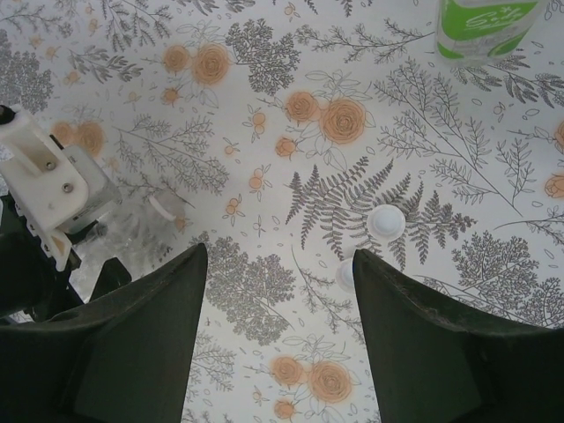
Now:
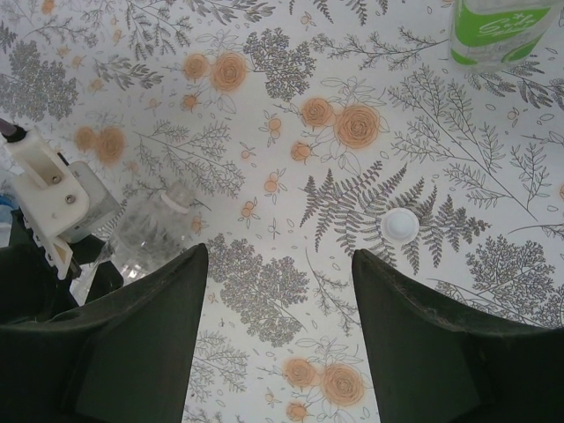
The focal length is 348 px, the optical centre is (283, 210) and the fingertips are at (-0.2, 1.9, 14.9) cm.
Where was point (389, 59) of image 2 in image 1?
[375, 52]
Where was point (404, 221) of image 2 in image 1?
[390, 218]
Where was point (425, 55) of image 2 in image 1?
[411, 48]
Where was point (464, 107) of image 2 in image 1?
[451, 101]
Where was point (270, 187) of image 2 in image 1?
[255, 183]
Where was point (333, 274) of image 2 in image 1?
[320, 271]
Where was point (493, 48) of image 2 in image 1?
[480, 42]
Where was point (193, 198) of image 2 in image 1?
[176, 195]
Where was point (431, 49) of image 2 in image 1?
[417, 42]
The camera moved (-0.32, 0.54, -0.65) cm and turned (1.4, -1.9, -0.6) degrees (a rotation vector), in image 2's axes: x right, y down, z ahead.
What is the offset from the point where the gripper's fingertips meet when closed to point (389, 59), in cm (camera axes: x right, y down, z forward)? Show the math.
Match in image 1: (375, 52)
Lens distortion: small
Without the rotation = (375, 52) rotated by (-1.4, 1.9, 0.6) degrees = (388, 62)
Shift in y = 62 − 59 = 3 px, too small to triangulate
Estimated depth ≈ 30.3 cm
Right of the camera ≈ 9.3 cm
Down from the camera ≈ -13.3 cm
From the fingertips = (right, down, depth) − fingertips = (9.3, -13.3, 30.3) − (-0.2, 1.9, 14.9) = (9.5, -15.2, 15.4) cm
Between the fingers? no
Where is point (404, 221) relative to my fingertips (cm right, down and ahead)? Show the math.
Match in image 1: (390, 218)
Lens distortion: small
Without the rotation = (390, 218) rotated by (-1.4, 1.9, 0.6) degrees = (403, 228)
Shift in y = 228 − 221 = 7 px, too small to triangulate
Estimated depth ≈ 29.4 cm
Right of the camera = (x − centre x) × depth / focal length = (404 − 283) × 29.4 / 348 = 10.2 cm
Down from the camera = (y − centre y) × depth / focal length = (221 − 210) × 29.4 / 348 = 0.9 cm
From the fingertips = (right, down, depth) − fingertips = (10.2, 0.9, 29.4) − (-0.2, 1.9, 14.9) = (10.4, -1.0, 14.5) cm
Between the fingers? no
